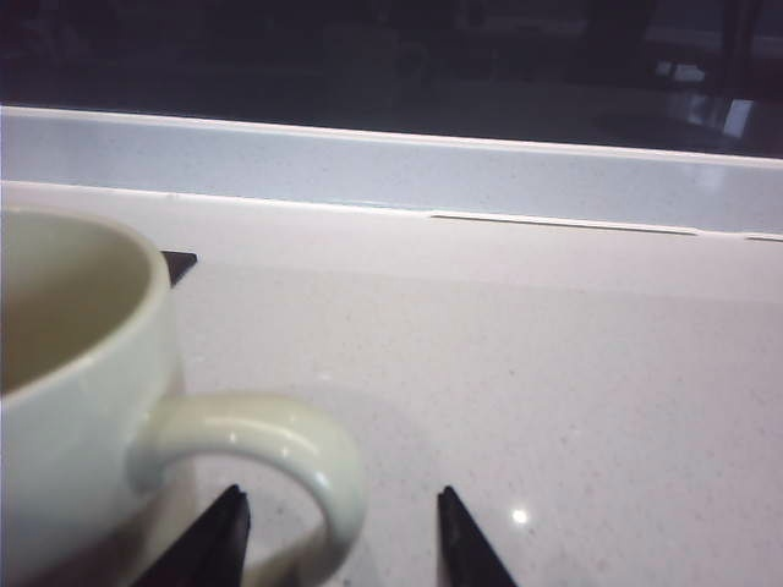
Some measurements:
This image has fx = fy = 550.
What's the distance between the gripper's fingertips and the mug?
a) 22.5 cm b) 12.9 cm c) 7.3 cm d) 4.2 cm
d
